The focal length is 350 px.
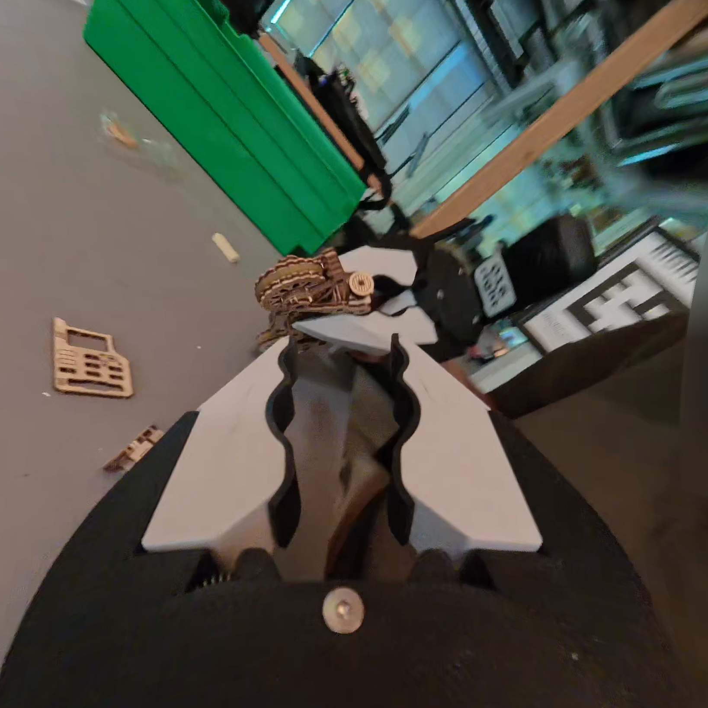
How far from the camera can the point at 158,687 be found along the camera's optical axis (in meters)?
0.040

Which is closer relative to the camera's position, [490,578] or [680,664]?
[490,578]

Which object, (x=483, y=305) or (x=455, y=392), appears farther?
(x=483, y=305)

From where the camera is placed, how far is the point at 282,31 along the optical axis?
503.7cm

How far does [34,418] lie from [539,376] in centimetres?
42.0

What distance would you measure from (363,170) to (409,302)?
1439 millimetres

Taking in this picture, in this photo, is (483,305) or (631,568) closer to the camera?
(631,568)

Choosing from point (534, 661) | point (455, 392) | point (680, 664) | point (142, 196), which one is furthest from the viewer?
point (142, 196)

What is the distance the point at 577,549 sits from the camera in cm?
6.1

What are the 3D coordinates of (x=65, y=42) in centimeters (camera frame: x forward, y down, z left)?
(31.3, -26.7, 24.8)

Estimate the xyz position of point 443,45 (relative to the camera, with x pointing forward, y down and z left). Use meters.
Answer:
(5.096, -4.245, -1.244)

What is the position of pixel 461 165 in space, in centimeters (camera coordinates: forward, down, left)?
(506.0, -261.4, -150.7)

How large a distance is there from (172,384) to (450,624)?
6.87 inches

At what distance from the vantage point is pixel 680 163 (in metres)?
3.172

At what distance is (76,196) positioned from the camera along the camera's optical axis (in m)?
0.211

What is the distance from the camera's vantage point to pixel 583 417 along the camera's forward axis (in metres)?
0.281

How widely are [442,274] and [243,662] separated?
0.253 meters

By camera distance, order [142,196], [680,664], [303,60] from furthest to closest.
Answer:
[303,60] > [142,196] > [680,664]

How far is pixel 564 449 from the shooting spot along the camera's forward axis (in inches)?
10.36

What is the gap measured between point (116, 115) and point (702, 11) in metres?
3.206

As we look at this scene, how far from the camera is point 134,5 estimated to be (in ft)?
1.050

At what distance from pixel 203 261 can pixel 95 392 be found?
15.6 centimetres

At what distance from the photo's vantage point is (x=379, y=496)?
288 mm
